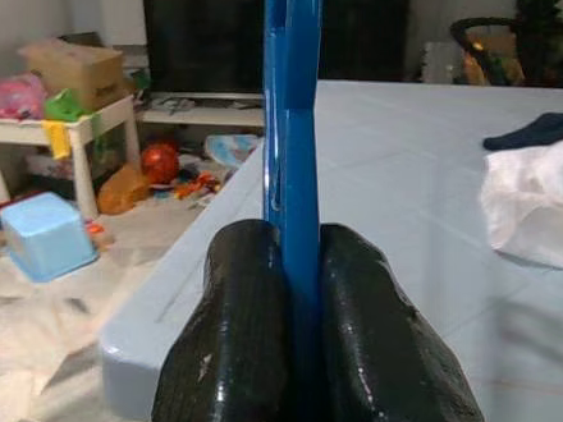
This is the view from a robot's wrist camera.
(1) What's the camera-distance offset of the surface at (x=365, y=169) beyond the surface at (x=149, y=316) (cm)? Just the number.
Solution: 24.0
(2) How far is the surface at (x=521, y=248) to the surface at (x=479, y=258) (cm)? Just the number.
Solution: 2.8
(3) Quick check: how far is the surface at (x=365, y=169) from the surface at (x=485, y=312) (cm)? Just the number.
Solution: 24.8
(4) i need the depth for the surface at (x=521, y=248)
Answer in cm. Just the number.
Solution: 36.2
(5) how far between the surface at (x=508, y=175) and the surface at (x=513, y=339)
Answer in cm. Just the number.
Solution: 17.8
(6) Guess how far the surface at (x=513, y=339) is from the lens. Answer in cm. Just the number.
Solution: 29.3
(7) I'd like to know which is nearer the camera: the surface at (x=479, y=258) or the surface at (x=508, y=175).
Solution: surface at (x=479, y=258)
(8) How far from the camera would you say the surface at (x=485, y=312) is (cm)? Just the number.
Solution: 31.5
